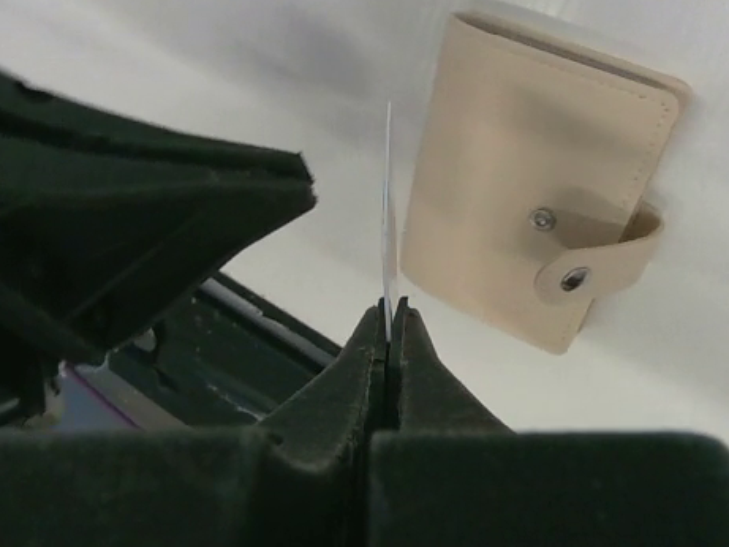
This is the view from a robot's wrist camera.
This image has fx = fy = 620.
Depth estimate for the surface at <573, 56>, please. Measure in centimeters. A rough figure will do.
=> about 19 centimeters
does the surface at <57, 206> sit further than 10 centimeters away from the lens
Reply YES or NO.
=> YES
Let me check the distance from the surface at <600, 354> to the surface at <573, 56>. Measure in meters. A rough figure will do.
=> about 0.12 meters
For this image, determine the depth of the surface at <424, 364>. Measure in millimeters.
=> about 106 millimeters
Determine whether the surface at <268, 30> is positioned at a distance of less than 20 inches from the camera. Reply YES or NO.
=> YES
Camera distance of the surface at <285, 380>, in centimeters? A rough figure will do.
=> about 36 centimeters
